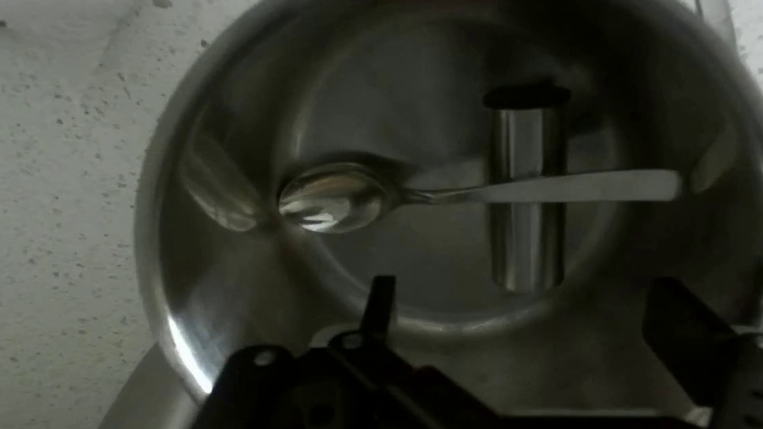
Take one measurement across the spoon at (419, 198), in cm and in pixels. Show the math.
Real span: about 15.2 cm
Opposite edges: (279, 198), (675, 198)
Span in the image = 675 - 279 = 396 px
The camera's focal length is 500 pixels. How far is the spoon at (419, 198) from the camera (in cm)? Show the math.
Distance = focal length * real span / span in the image = 500 * 15.2 / 396 = 19.2 cm
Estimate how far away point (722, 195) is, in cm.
14.9
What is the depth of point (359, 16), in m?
0.190
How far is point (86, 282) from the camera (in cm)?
26.0
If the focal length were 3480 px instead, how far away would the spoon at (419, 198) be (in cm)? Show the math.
Distance = focal length * real span / span in the image = 3480 * 15.2 / 396 = 133.6 cm
